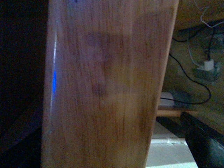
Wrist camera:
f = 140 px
Wrist image vertical direction from the tool axis for the wooden board at x=105, y=84: up
left or right from the fingertips to the wooden board at x=105, y=84: left
